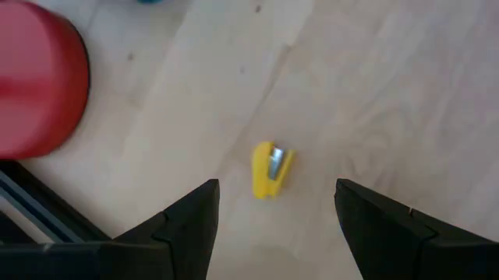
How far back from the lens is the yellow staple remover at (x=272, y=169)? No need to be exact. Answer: Approximately 0.17 meters
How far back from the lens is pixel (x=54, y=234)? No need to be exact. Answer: Approximately 0.21 meters
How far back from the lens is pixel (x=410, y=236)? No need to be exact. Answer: Approximately 0.06 meters
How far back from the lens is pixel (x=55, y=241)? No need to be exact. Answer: Approximately 0.20 meters
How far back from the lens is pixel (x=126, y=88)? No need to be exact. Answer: Approximately 0.21 meters
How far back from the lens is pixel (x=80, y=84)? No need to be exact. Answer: Approximately 0.22 meters
